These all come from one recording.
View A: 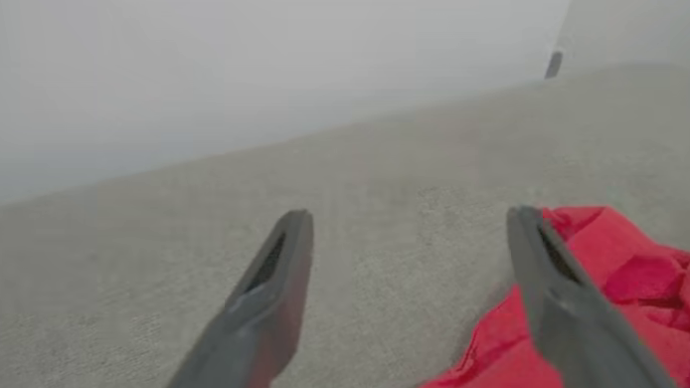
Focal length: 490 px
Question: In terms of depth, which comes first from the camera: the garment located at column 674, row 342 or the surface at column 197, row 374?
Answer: The surface at column 197, row 374.

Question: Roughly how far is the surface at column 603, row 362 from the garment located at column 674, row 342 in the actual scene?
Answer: 23.4 centimeters.

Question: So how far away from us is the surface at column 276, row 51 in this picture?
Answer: 53.7 centimeters.

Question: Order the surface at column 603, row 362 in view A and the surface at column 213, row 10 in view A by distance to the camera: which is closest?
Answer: The surface at column 603, row 362 in view A.

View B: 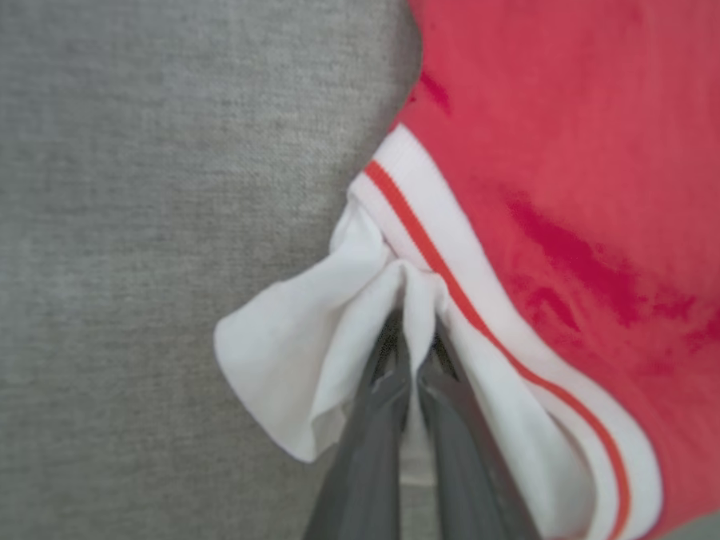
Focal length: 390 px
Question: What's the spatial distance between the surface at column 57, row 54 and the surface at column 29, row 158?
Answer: 2.6 centimeters.

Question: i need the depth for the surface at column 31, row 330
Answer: 10.1 centimeters.

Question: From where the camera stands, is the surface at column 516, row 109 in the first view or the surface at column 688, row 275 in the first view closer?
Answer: The surface at column 688, row 275 in the first view.

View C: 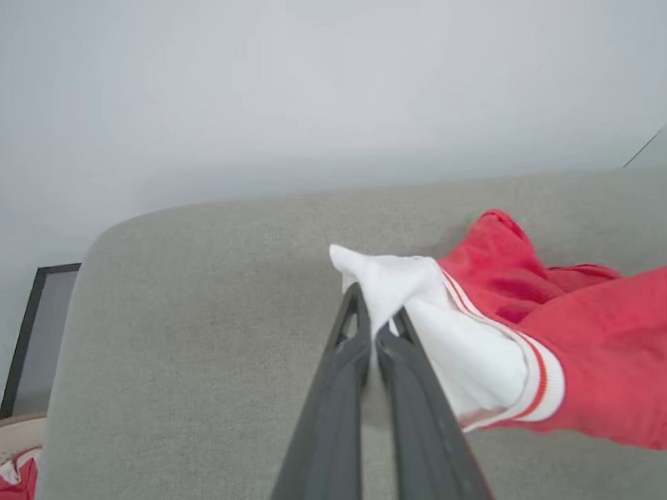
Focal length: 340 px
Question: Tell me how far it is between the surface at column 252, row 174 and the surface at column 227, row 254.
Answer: 20.3 centimeters.

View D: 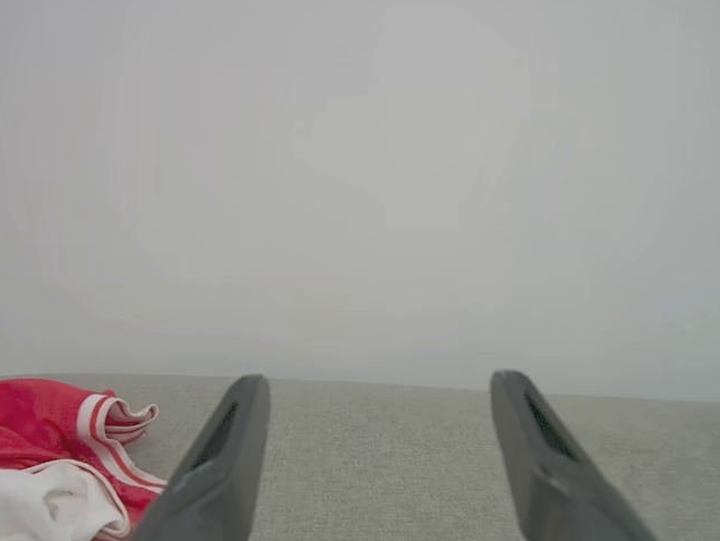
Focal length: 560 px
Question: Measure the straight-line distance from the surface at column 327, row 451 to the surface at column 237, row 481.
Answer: 30.7 centimeters.

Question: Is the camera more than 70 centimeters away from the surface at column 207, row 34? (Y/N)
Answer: N.

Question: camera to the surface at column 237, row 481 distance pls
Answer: 8.2 centimeters.

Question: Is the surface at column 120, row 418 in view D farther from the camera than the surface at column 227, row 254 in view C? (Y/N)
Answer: N.

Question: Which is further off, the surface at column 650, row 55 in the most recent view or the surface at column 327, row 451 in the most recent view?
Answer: The surface at column 650, row 55 in the most recent view.

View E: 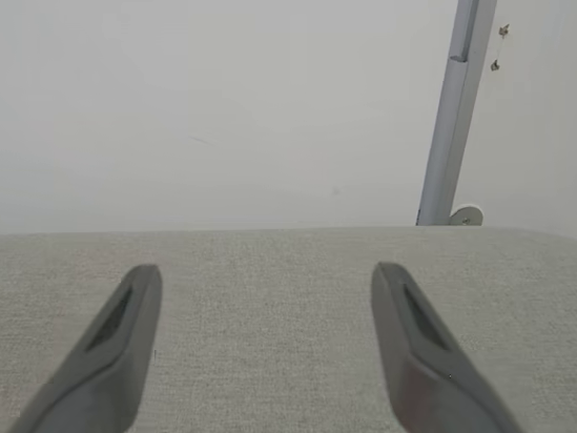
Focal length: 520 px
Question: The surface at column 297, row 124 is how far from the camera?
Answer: 54.9 centimeters.

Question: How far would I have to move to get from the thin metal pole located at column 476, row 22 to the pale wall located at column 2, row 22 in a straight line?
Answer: 48.5 centimeters.

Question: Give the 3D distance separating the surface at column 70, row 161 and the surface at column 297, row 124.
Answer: 24.1 centimeters.

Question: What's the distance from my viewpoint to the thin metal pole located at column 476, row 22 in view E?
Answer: 57.6 centimeters.

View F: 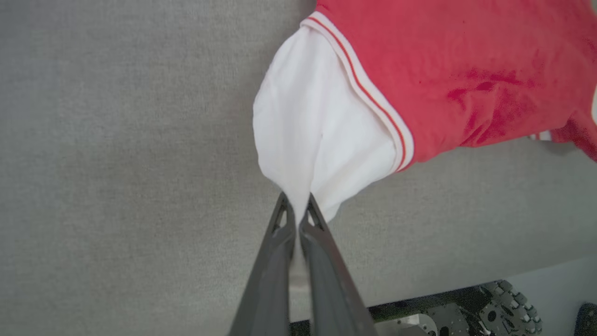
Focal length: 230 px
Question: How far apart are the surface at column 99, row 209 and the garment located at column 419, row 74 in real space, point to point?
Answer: 29.1 centimeters.

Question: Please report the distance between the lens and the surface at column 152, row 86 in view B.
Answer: 10.3 centimeters.

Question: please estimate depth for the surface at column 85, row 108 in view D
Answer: 55.3 centimeters.

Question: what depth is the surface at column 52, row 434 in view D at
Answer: 31.9 centimeters.

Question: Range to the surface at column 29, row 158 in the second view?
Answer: 10.0 centimeters.

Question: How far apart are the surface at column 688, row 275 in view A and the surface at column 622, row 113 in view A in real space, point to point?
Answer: 25.9 centimeters.

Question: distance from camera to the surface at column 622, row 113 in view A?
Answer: 48.3 centimeters.

